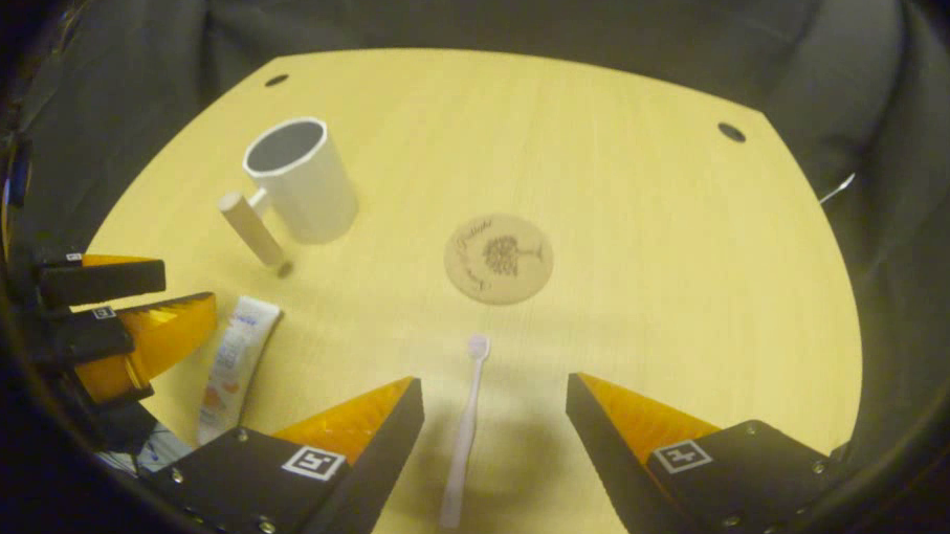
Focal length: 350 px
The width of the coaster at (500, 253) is 3.8 inches.
